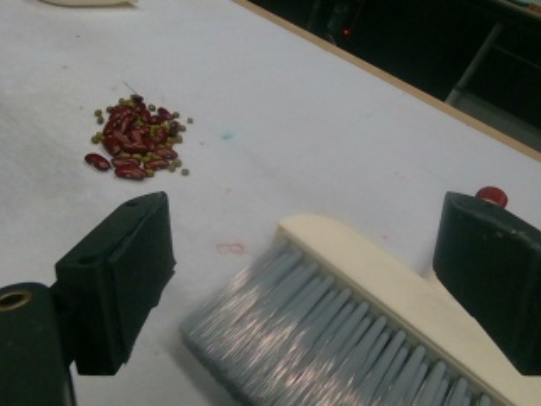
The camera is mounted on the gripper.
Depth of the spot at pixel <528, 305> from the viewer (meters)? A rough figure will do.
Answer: 0.07 m
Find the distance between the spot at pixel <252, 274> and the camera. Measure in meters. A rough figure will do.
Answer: 0.17 m
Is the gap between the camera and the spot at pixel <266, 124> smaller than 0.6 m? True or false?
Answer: true
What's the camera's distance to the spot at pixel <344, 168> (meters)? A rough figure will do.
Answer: 0.28 m
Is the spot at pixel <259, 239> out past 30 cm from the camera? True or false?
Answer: false
